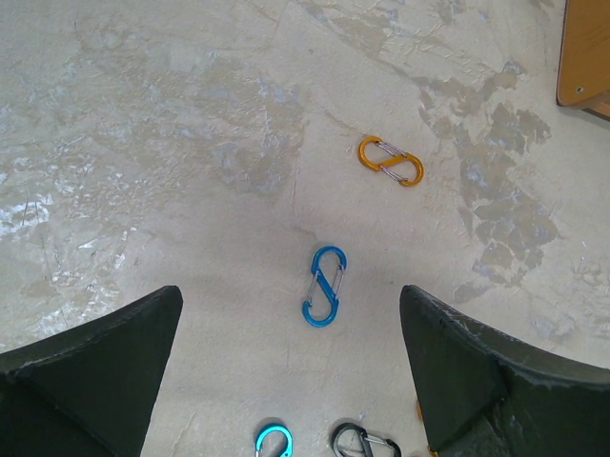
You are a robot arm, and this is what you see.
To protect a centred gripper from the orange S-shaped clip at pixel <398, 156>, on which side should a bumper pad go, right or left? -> right
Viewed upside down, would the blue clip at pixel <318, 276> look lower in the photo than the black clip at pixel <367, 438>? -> yes
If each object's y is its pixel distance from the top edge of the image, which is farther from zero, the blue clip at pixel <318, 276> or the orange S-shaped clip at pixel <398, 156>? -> the blue clip
